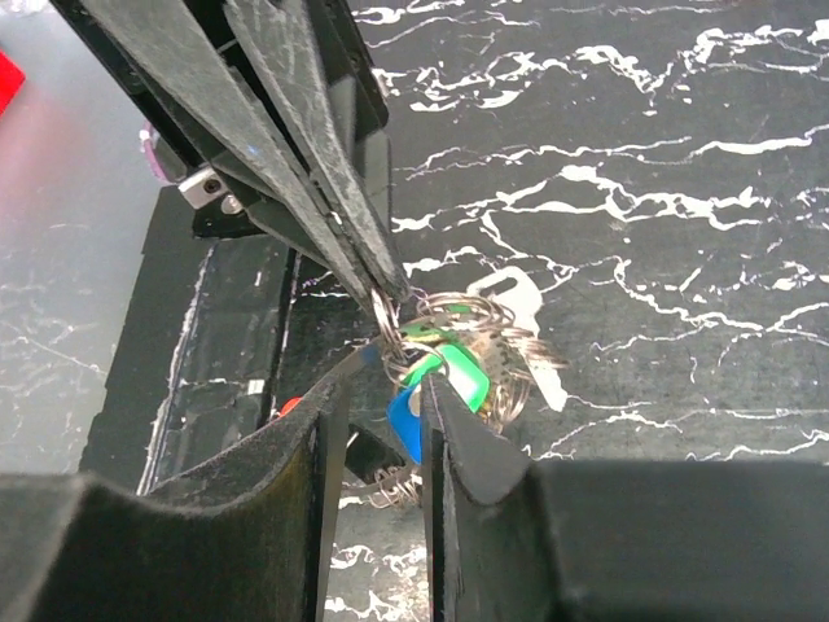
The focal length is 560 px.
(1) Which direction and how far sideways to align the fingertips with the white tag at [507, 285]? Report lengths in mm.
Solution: Roughly 66 millimeters to the right for the white tag at [507, 285].
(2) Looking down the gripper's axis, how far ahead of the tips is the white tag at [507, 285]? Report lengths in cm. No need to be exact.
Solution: Around 14 centimeters to go.
